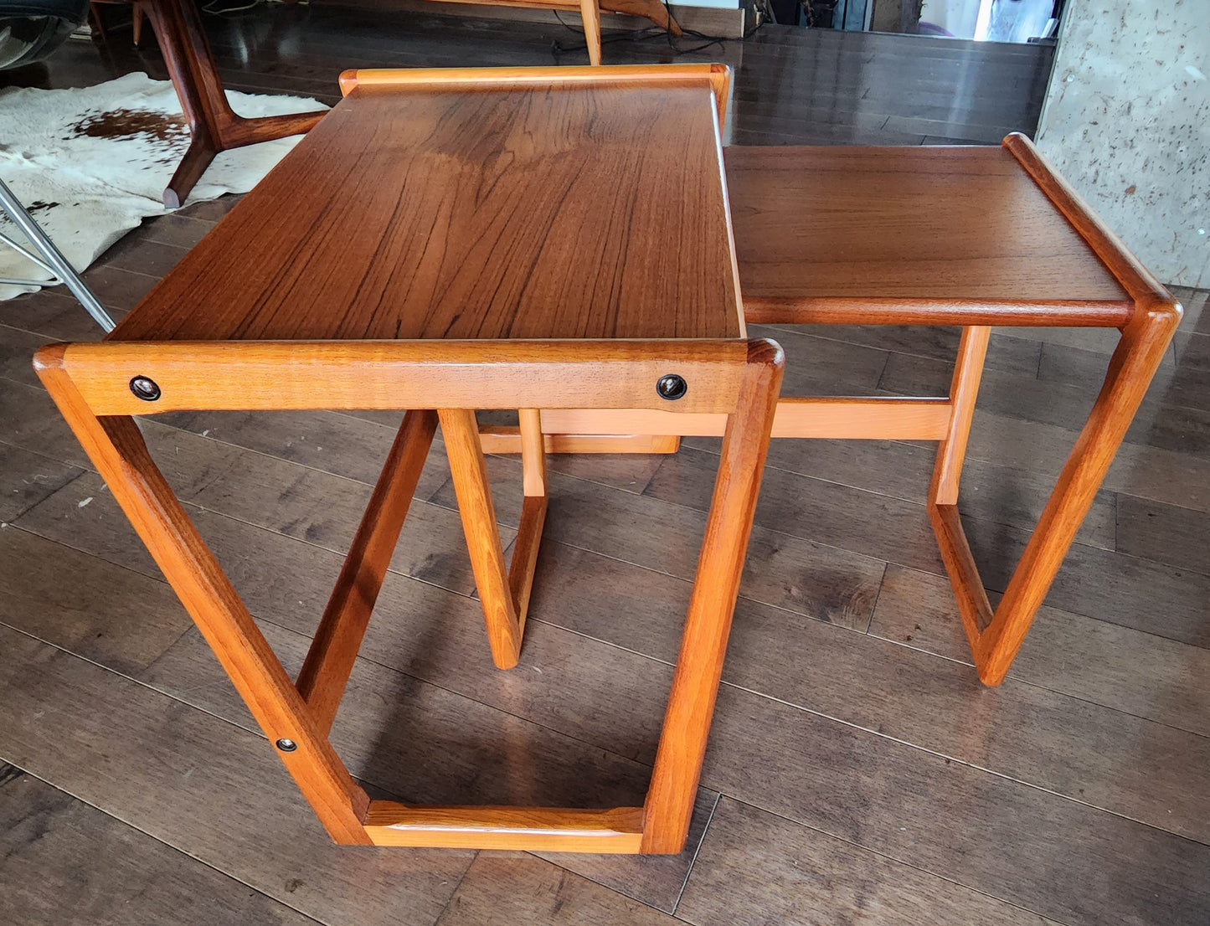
Please determine whether the teak table top at pixel column 473, row 224 is closer to the camera than point column 884, row 411. True or false?
True
Say how far point column 216, row 608 is from the teak table top at pixel column 473, row 224. [centimetres]
Roughly 27.7 cm
How far does point column 216, row 608 lie from the point of view of this shot in centimetres?
Roughly 72.7 cm
